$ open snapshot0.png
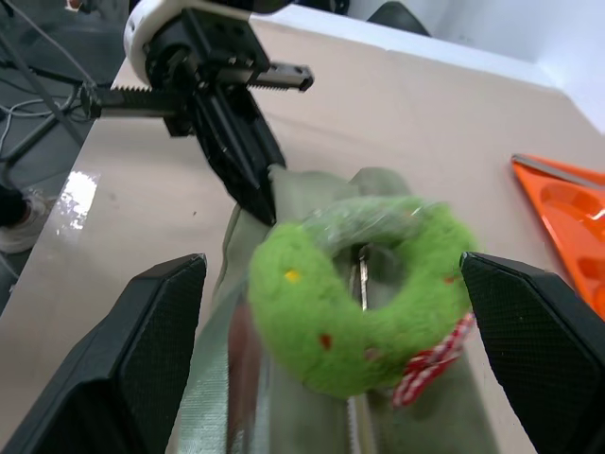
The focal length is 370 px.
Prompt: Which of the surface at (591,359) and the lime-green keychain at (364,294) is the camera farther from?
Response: The lime-green keychain at (364,294).

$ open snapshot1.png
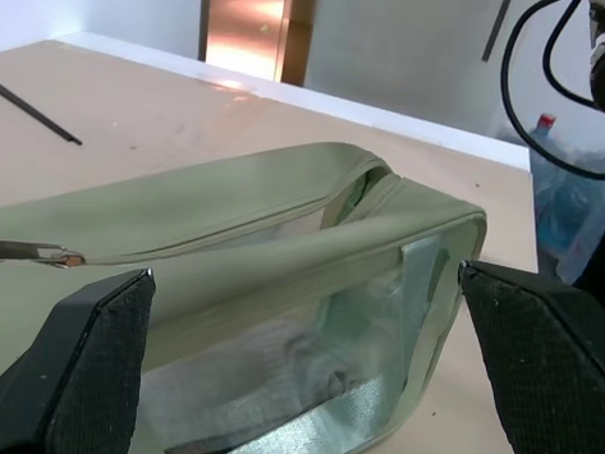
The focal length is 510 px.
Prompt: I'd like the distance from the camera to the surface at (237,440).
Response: 246 mm.

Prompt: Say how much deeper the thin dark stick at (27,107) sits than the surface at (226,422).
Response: 313 mm.

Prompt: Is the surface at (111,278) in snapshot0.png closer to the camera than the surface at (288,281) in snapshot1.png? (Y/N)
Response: N.

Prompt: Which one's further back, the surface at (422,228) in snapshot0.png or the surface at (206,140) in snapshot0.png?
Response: The surface at (206,140) in snapshot0.png.

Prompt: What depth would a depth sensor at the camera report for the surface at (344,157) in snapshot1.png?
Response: 259 mm.

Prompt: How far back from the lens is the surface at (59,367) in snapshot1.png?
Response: 62 mm.

